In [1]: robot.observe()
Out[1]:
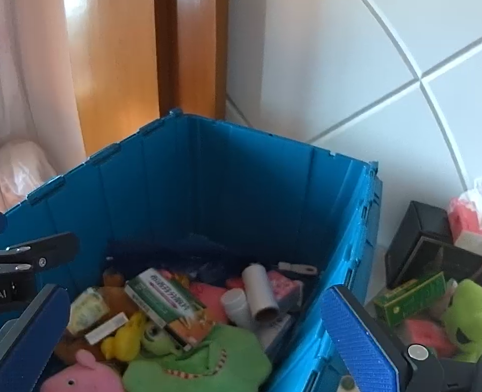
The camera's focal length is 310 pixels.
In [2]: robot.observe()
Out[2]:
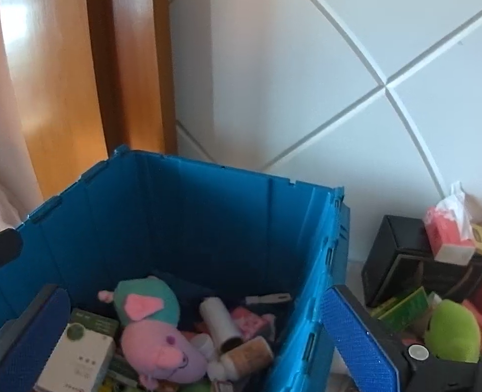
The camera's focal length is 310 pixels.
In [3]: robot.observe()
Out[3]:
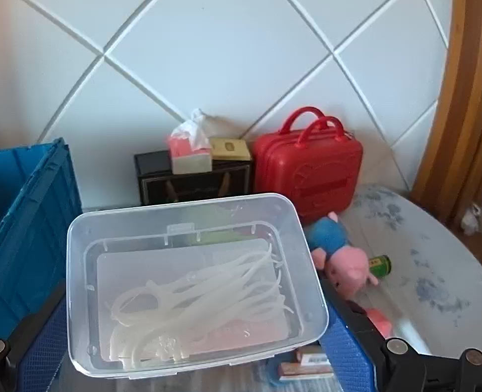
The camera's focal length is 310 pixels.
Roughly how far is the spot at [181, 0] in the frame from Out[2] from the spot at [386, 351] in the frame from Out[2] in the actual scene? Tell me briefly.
About 68.8cm.
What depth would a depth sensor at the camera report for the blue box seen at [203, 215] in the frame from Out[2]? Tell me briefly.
Depth: 56.9cm.
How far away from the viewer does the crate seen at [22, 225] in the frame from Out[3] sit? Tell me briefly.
Approximately 34.9cm.
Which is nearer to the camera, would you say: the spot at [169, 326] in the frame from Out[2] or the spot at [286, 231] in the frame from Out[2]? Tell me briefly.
the spot at [169, 326] in the frame from Out[2]
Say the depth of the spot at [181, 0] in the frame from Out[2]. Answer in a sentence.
It's 55.5cm away.
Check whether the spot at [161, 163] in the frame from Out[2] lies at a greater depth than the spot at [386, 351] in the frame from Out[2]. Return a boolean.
true
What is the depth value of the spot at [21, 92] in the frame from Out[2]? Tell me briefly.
Looks like 58.6cm.
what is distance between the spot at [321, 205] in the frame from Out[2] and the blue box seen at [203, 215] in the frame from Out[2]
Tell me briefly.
Estimated: 21.8cm.
